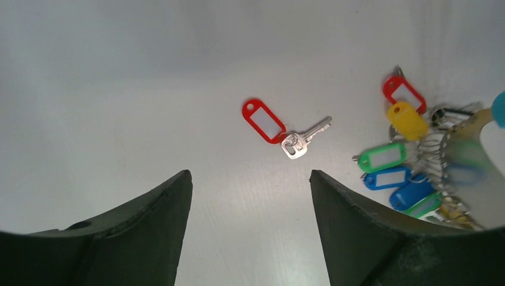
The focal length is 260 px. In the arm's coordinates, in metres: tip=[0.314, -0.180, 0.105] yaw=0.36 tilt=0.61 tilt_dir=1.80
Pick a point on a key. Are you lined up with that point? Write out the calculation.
Key: at (294, 143)
Where the gripper would land, going straight down: (242, 135)
Offset right in the image: about 0.049 m
Offset up in the image: about -0.009 m
Image right, in the arm's axes = (cos(yaw), sin(yaw)) = (cos(0.36), sin(0.36)) = (0.936, 0.352)
Image up, in the arm's axes = (-sin(yaw), cos(yaw)) = (-0.352, 0.936)
Move = offset right * image right + offset up * image up = 0.049 * (0.936, 0.352) + (-0.009) * (-0.352, 0.936) = (0.049, 0.009) m
Goal = tip + move = (0.314, -0.180) + (0.049, 0.009) = (0.363, -0.171) m
Distance to move = sqrt(0.049^2 + 0.009^2) = 0.050 m
Lined up (within 0.02 m)? 0.050 >= 0.02, so no
